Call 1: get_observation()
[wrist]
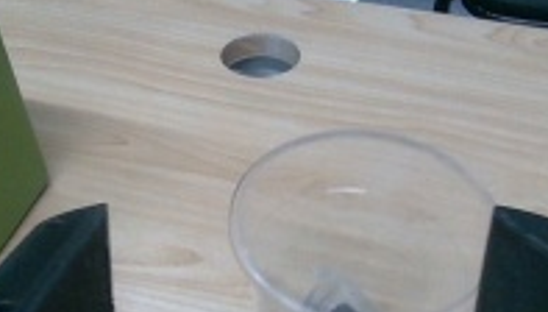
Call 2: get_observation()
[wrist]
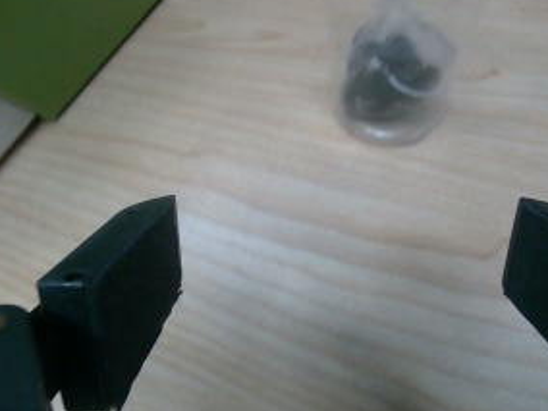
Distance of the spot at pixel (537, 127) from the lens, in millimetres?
It's roughly 178 mm from the lens.
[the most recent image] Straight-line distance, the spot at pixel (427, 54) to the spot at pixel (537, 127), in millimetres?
Roughly 77 mm.
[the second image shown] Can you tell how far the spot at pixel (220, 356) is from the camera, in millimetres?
Maybe 140 mm.
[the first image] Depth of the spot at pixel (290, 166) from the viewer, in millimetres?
The depth is 173 mm.
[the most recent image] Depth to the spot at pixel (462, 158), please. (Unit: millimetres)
Around 173 mm.
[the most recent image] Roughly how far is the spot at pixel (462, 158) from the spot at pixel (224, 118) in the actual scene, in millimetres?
Estimated: 110 mm.
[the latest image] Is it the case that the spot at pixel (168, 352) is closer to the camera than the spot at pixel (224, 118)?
yes
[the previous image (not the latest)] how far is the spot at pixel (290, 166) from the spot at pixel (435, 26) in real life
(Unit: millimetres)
approx 277 mm
